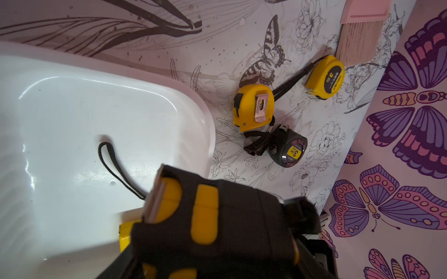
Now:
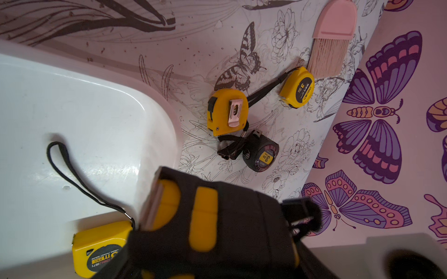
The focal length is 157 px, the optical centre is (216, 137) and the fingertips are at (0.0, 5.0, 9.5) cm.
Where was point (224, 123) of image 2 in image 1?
[251, 119]
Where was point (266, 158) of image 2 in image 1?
[295, 153]
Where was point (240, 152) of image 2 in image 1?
[266, 148]
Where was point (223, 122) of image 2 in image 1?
[250, 118]
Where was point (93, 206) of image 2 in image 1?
[135, 200]
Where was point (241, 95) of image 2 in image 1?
[267, 90]
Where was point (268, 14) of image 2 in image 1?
[292, 5]
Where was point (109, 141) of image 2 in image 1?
[146, 140]
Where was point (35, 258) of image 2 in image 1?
[89, 245]
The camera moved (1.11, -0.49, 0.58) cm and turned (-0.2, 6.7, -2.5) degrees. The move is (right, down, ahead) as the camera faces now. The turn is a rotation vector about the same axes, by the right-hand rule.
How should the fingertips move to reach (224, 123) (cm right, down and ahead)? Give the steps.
In image 1: (251, 119)
Lens distortion: small
With the camera's turn undone = (251, 119) rotated by (0.2, -6.7, 2.5) degrees = (233, 120)
Disparity in x = 233 - 224 = 9 px, too small to triangulate
Depth: about 20.0 cm
Right of the camera: about 1.0 cm
Down from the camera: about -1.6 cm
From the fingertips = (right, down, depth) - fingertips = (1.0, -1.6, 20.0) - (0.0, 5.0, 9.5) = (1.0, -6.6, 10.5) cm
Between the fingers? no
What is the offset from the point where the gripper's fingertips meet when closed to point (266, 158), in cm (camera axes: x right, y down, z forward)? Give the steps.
In image 1: (295, 153)
Lens distortion: small
With the camera's turn undone = (295, 153) rotated by (0.2, -6.7, 2.5) degrees = (272, 155)
Disparity in x = 272 - 266 = 6 px, too small to triangulate
Depth: about 26.0 cm
Right of the camera: about 8.3 cm
Down from the camera: about 3.3 cm
From the fingertips = (right, down, depth) - fingertips = (8.3, 3.3, 26.0) - (0.0, 5.0, 9.5) = (8.3, -1.7, 16.5) cm
Between the fingers? no
